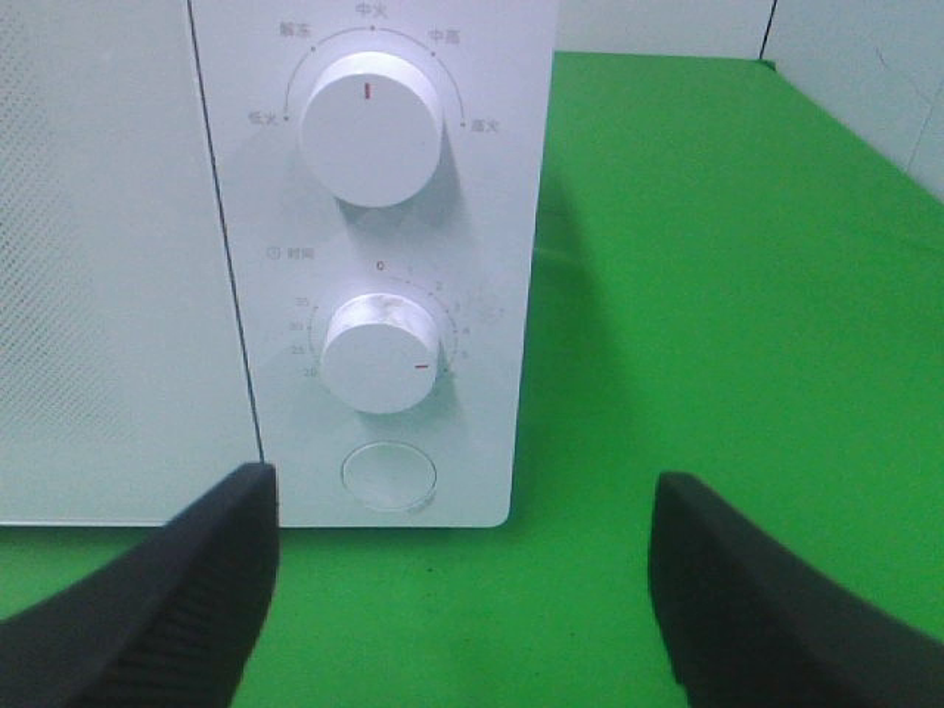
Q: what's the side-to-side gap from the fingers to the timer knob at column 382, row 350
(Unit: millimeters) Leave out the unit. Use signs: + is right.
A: -25
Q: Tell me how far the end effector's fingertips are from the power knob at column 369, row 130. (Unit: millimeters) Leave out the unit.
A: 109
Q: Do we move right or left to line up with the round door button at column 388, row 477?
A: left
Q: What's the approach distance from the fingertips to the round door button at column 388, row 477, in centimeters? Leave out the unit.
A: 14
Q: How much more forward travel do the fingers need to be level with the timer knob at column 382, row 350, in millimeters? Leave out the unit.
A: 108
